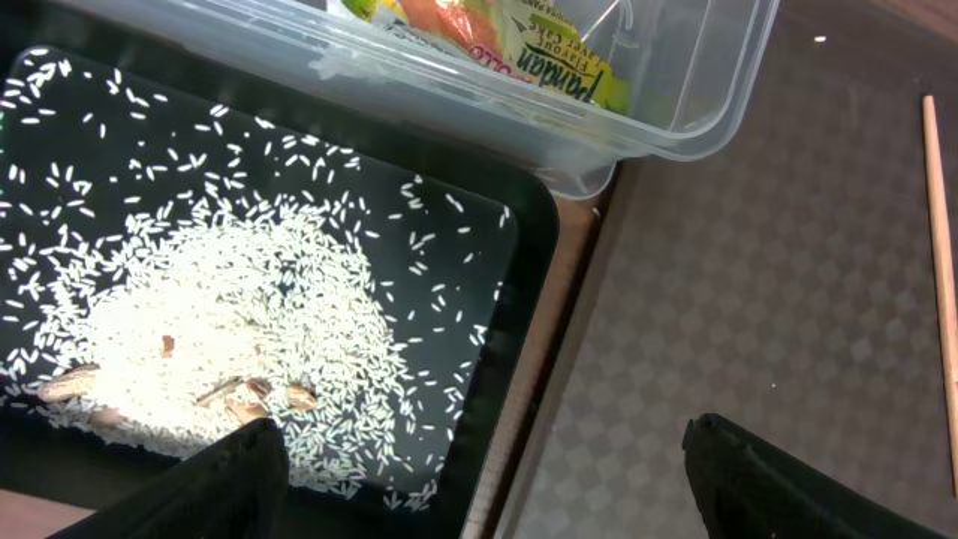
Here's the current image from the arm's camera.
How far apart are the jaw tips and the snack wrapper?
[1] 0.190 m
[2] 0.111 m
[1] 0.190 m

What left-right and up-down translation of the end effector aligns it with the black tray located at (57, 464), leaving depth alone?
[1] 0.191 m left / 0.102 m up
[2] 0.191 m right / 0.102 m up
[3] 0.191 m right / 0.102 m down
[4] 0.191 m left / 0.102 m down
[4] 0.191 m left / 0.102 m down

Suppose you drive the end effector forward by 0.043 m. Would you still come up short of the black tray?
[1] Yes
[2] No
[1] Yes

